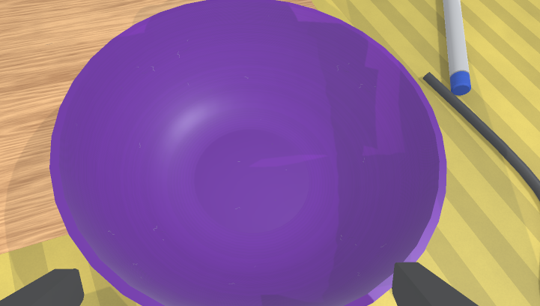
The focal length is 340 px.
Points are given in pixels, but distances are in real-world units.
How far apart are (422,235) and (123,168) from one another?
5.05 inches

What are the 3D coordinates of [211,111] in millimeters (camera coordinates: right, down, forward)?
(-33, -23, 193)

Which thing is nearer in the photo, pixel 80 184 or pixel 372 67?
pixel 80 184

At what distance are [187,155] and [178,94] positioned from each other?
33 millimetres

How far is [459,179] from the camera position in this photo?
196 millimetres

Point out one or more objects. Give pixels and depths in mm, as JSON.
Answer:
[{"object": "bowl", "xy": [247, 166], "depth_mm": 182}, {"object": "marker", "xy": [455, 41], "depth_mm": 240}]

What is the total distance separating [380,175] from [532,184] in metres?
0.102

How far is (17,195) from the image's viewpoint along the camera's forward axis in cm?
16.6

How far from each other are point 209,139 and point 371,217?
9.4 centimetres

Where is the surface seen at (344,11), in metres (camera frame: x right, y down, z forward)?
(0.057, -0.108, 0.262)

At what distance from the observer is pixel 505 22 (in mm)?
274

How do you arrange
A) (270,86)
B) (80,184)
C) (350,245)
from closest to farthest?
(80,184) < (350,245) < (270,86)

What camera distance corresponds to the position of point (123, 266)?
116 mm

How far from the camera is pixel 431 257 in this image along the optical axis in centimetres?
17.0

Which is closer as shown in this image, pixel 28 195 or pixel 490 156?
pixel 28 195

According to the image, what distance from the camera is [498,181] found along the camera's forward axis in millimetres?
197

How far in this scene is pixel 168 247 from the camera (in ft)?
0.478

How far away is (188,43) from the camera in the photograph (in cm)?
17.8
